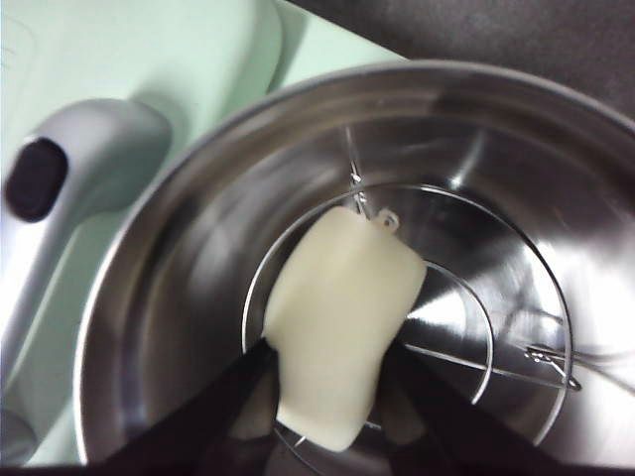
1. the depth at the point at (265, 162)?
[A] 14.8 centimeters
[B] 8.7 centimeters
A
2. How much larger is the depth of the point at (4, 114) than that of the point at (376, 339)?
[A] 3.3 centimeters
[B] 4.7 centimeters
B
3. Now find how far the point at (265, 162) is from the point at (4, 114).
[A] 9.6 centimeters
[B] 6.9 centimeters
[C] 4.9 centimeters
A
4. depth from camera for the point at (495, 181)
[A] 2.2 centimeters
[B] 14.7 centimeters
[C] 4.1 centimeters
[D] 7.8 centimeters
B
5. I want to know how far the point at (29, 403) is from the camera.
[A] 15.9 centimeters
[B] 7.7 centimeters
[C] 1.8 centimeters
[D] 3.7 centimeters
A
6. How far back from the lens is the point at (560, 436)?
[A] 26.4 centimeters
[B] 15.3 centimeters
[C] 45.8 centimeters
B
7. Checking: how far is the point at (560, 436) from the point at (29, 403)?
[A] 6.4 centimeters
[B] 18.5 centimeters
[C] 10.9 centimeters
B
